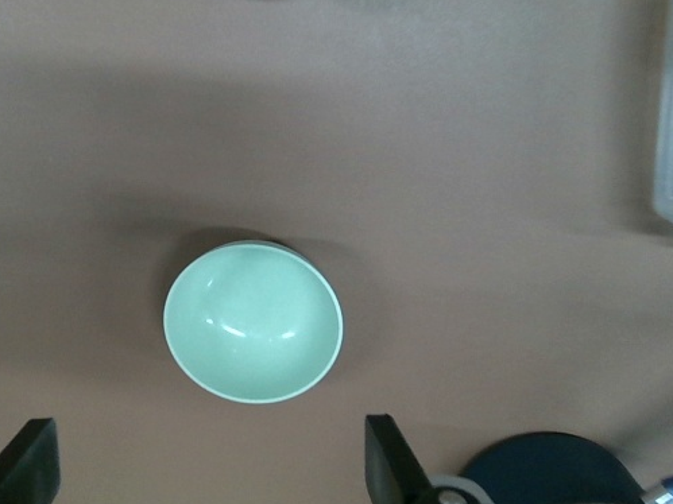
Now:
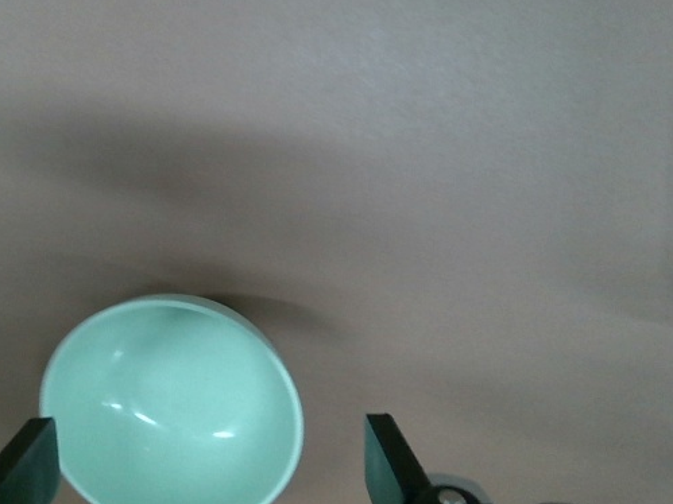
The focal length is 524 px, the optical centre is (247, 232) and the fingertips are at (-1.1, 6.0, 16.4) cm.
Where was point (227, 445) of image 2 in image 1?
[289, 343]
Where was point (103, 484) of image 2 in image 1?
[207, 374]
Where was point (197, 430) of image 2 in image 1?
[267, 334]
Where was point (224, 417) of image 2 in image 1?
[286, 324]
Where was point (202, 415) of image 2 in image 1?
[270, 324]
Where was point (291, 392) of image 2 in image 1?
[335, 300]
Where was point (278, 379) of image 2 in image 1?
[324, 293]
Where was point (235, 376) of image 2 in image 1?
[292, 295]
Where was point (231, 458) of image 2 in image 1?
[293, 351]
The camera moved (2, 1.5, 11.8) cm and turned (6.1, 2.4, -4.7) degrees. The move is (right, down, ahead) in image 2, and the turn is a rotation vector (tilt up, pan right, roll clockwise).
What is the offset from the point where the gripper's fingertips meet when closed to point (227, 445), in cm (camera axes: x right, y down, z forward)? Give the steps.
In image 1: (289, 343)
Lens distortion: small
With the camera's turn undone = (289, 343) rotated by (-6.1, -2.4, 4.7) degrees = (256, 405)
Shift in y = 405 - 445 = -40 px
Pixels from centre = 405 - 232 = 173 px
Depth = (focal length * move down - pixels from centre * move ahead) / shift = (524 * 1.5 - 173 * 11.8) / (-40) = (786 - 2041.4) / (-40) = -1255.4 / (-40) = 31.4 cm
Right of the camera = (x - centre x) * depth / focal length = (227 - 247) * 31.4 / 524 = -1.2 cm
Down from the camera = (y - centre y) * depth / focal length = (445 - 232) * 31.4 / 524 = 12.8 cm
Offset = (right, down, depth) - fingertips = (-1.2, 12.8, 31.4) - (-1.1, 6.0, 16.4) = (-0.1, 6.8, 15.0) cm
Would closing now pinch that exact spot? no
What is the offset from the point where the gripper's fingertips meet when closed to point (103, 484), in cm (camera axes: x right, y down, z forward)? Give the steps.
In image 1: (207, 374)
Lens distortion: small
With the camera's turn undone = (207, 374) rotated by (-6.1, -2.4, 4.7) degrees = (169, 432)
Shift in x = 169 - 103 = 66 px
Pixels from centre = 169 - 247 = -78 px
Depth = (focal length * move right - pixels from centre * move ahead) / shift = (524 * 2 - (-78) * 11.8) / 66 = (1048 - (-920.4)) / 66 = 1968.4 / 66 = 29.8 cm
Right of the camera ~ -8.3 cm
Down from the camera ~ 14.5 cm
Offset = (right, down, depth) - fingertips = (-8.3, 14.5, 29.8) - (-1.1, 6.0, 16.4) = (-7.2, 8.5, 13.4) cm
Would closing now pinch that exact spot? no
